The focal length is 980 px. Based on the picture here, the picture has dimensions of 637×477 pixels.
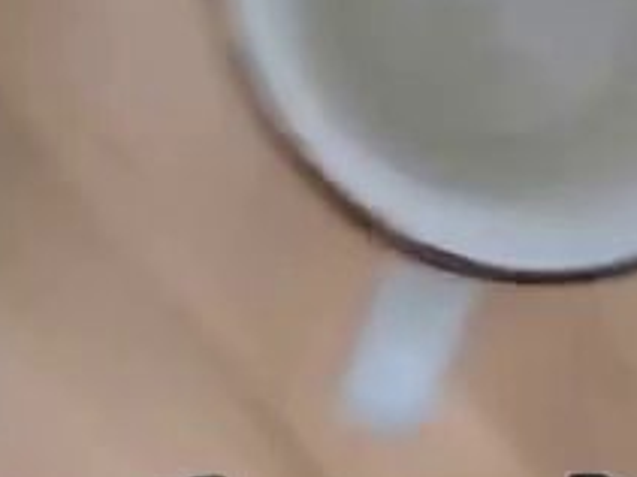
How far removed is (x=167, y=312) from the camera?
10.28 inches

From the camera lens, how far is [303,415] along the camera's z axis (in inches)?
10.32

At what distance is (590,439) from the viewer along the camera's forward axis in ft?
0.84

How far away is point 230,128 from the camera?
9.98 inches

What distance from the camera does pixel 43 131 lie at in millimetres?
257

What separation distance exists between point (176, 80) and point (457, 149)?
0.240ft

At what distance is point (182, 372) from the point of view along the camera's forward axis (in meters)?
0.26

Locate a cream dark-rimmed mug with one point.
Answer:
(566, 7)

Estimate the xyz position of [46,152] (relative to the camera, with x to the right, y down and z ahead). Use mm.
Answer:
(-71, -22, 258)

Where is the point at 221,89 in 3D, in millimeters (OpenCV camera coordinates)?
(-24, -37, 253)

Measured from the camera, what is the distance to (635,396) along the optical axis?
255 mm

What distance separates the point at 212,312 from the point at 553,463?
100mm

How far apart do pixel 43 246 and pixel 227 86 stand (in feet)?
0.21

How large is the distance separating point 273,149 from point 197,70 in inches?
1.07

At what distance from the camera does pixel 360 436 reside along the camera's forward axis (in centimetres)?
26.2
